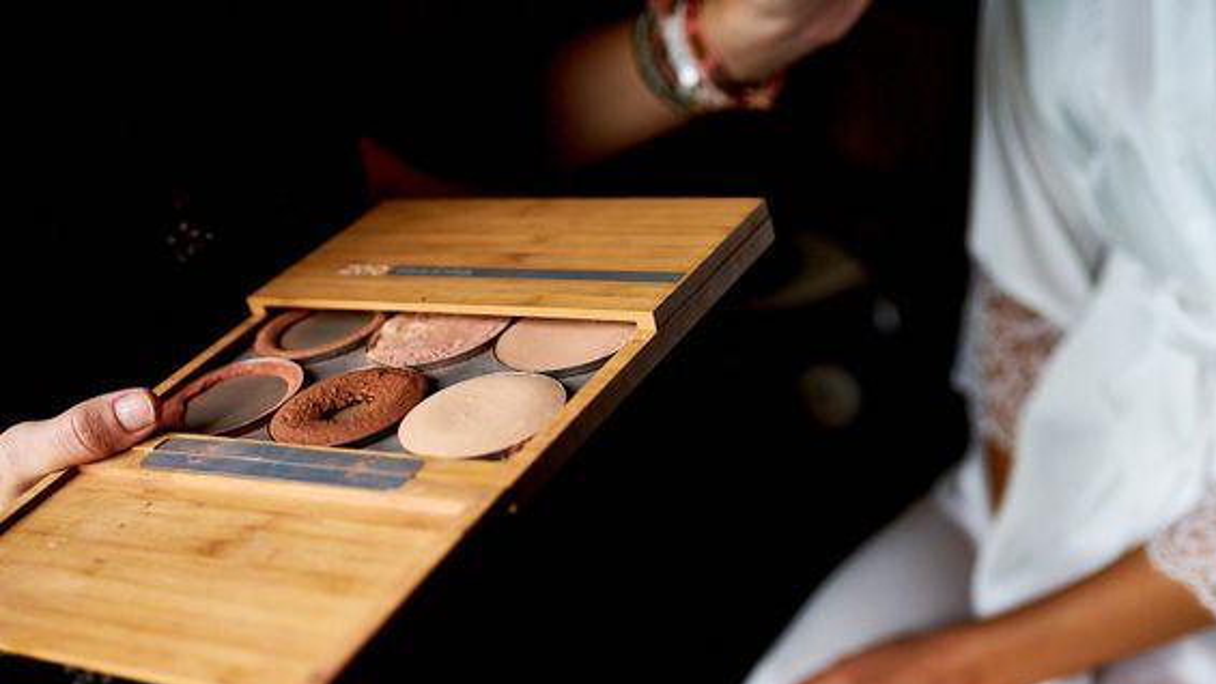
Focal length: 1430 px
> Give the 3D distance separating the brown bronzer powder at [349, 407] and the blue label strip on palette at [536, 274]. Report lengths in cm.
about 7.2 cm
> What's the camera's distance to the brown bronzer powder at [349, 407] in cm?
about 41.8 cm
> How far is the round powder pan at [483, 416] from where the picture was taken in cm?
about 40.1 cm
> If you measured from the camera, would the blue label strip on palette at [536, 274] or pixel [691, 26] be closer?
the blue label strip on palette at [536, 274]
